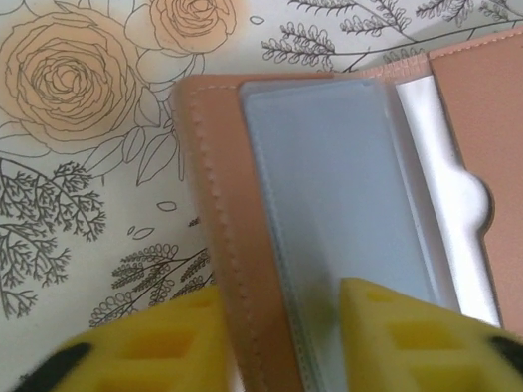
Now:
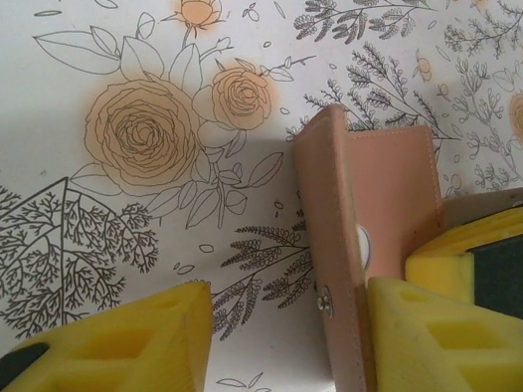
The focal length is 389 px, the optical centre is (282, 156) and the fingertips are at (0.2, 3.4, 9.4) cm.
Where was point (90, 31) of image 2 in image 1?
out of view
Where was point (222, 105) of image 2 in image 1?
[166, 27]
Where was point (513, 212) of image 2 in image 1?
out of view
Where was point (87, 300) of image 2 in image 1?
[27, 277]
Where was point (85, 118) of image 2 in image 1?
out of view
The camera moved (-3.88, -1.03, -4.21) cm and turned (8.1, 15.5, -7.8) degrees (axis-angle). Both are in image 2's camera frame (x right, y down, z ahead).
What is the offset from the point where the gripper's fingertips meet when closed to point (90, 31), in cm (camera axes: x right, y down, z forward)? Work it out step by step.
Same point in image 1: out of view, so can't triangulate
Depth by eye: about 13.1 cm
Right of the camera = (x - centre x) * depth / focal length = (90 - 282) * 13.1 / 389 = -6.5 cm
Down from the camera = (y - centre y) * depth / focal length = (31 - 156) * 13.1 / 389 = -4.2 cm
From the fingertips = (right, down, depth) - fingertips = (-6.5, -4.2, 13.1) - (0.2, 3.4, 9.4) = (-6.7, -7.6, 3.7) cm
Between the fingers? no
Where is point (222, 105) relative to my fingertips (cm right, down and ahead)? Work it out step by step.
Same point in image 1: (166, 27)
Lens distortion: small
With the camera's turn undone = (166, 27) rotated by (-8.1, -15.5, 7.8) degrees = (64, 51)
Parallax in x = 64 - 222 = -158 px
Pixels from centre = 64 - 282 = -218 px
Depth = (focal length * move right - pixels from centre * move ahead) / parallax = (389 * (-3.88) - (-218) * (-4.21)) / (-158) = (-1509.32 - 917.78) / (-158) = -2427.1 / (-158) = 15.4 cm
Right of the camera = (x - centre x) * depth / focal length = (222 - 282) * 15.4 / 389 = -2.4 cm
Down from the camera = (y - centre y) * depth / focal length = (105 - 156) * 15.4 / 389 = -2.0 cm
From the fingertips = (right, down, depth) - fingertips = (-2.4, -2.0, 15.4) - (0.2, 3.4, 9.4) = (-2.6, -5.4, 6.0) cm
Between the fingers? no
